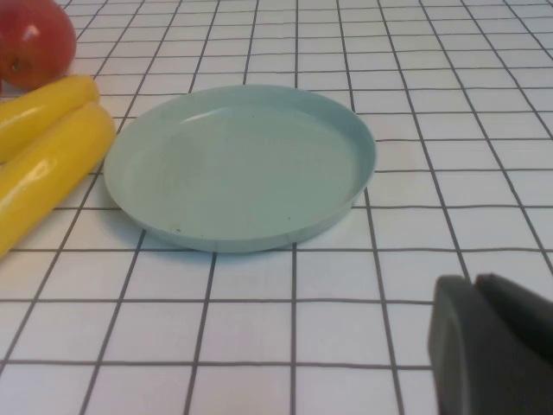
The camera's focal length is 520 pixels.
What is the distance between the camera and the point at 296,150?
16.0 inches
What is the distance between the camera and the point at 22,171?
12.6 inches
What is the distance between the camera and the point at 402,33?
22.7 inches
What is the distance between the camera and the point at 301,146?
16.1 inches
